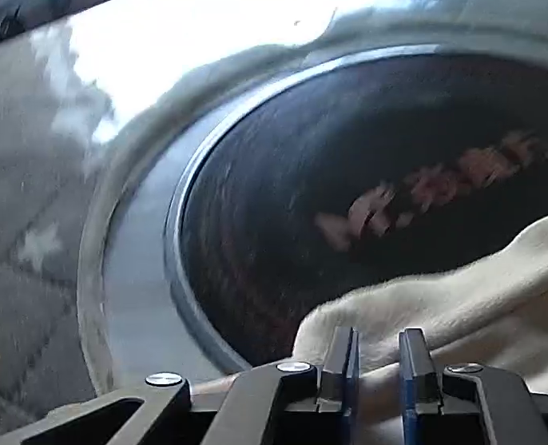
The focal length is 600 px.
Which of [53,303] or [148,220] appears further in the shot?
[148,220]

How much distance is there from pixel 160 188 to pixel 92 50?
18.1 cm

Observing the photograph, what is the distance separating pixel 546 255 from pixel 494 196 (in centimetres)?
5.8

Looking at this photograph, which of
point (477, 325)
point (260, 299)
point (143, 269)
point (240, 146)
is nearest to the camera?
point (477, 325)

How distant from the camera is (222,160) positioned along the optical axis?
0.913ft

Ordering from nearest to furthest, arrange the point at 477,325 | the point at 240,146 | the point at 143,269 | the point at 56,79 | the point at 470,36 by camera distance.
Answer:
the point at 477,325 < the point at 143,269 < the point at 240,146 < the point at 470,36 < the point at 56,79

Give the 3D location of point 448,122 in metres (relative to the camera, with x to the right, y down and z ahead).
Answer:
(0.081, -0.047, 0.267)

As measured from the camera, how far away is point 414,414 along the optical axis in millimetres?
102

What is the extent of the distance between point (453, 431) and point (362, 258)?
0.124 metres

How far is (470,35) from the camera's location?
0.324m

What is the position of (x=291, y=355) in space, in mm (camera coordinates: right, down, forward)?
(5, 44, 195)

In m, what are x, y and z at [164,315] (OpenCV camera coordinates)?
(-0.041, 0.034, 0.217)

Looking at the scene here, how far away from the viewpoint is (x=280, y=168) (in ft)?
0.870

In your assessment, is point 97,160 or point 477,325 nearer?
point 477,325

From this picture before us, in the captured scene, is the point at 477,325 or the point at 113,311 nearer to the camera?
the point at 477,325

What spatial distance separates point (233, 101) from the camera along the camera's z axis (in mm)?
311

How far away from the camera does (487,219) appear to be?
219 mm

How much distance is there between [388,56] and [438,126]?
0.072 metres

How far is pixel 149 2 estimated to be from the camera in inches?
17.61

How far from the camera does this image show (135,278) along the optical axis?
0.766ft

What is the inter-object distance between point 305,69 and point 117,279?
0.527 ft

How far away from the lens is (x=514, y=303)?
0.162 metres

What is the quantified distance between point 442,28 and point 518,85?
7.5cm
